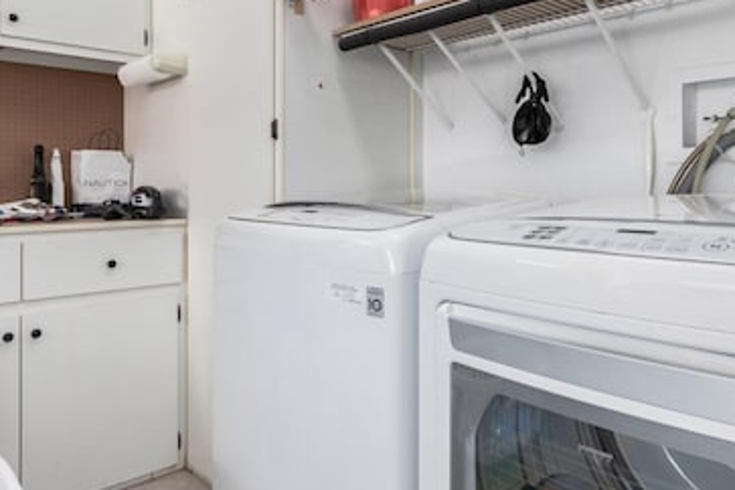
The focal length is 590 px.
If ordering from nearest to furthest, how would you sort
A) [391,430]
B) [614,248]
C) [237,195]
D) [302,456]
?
[614,248]
[391,430]
[302,456]
[237,195]

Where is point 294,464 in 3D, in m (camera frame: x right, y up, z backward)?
(-0.15, -0.46, -1.29)

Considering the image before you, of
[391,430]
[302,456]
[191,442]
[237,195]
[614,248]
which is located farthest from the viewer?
[191,442]

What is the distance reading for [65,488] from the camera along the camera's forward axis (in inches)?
83.6

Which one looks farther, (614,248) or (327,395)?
(327,395)

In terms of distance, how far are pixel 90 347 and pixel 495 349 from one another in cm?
175

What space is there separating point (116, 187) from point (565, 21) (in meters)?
1.92

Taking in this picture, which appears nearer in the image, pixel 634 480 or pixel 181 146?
pixel 634 480

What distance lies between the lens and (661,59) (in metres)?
1.43

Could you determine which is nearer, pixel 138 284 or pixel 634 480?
pixel 634 480

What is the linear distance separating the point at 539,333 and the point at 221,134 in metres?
1.54

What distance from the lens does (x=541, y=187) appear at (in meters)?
1.70

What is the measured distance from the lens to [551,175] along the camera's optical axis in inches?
65.6

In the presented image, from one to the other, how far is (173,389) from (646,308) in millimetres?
2028

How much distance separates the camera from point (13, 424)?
2004mm

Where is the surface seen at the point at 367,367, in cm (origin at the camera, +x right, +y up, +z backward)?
(0, -22, -109)

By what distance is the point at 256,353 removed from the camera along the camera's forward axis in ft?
4.60

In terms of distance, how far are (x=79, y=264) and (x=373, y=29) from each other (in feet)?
4.31

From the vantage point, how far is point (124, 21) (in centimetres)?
241

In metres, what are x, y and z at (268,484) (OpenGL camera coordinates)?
(-0.22, -0.53, -1.38)

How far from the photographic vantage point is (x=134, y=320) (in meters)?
2.24

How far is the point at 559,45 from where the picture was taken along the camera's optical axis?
1616 millimetres

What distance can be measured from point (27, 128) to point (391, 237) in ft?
7.13
